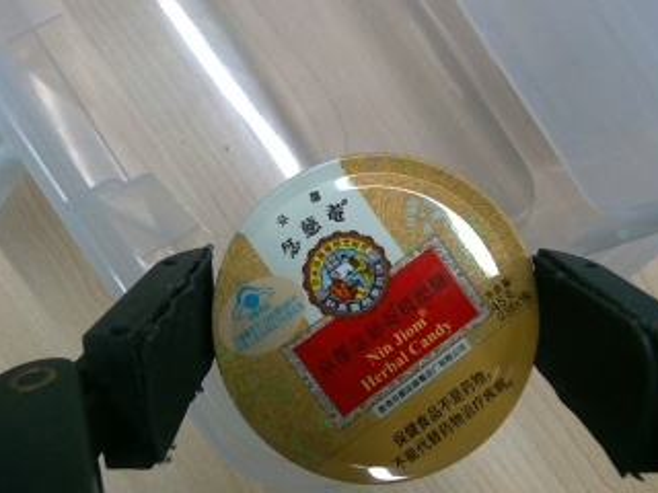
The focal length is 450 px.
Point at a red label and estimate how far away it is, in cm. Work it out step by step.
Position in the image: (360, 350)
Opposite edges: (319, 383), (456, 281)
Apparent size = sqrt((456 - 319)**2 + (383 - 281)**2) = 171 px
Actual size ~ 3.2 cm
Depth = focal length * actual size / apparent size = 450 * 3.2 / 171 = 8.4 cm
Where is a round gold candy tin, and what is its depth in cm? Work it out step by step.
Position in the image: (377, 311)
Opposite edges: (214, 319), (537, 319)
Apparent size = 537 - 214 = 323 px
Actual size ~ 6.3 cm
Depth = focal length * actual size / apparent size = 450 * 6.3 / 323 = 8.8 cm
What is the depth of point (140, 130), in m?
0.21
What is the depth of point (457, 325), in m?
0.09
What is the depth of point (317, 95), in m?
0.23
